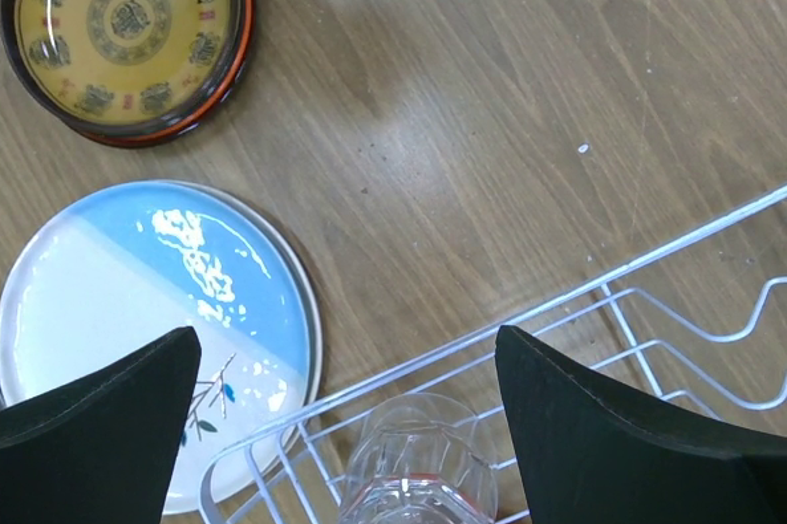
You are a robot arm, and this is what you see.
Q: Should the camera pan left to bring the yellow patterned plate @ (128,41) to the centre of the shot?
A: yes
Q: Swinging the camera left or right would put the yellow patterned plate @ (128,41) farther from the centre of view. Which is it?
A: right
Q: Which way should the camera pan to bring the white dish rack @ (646,348) to the middle of the frame: right or left?
A: right
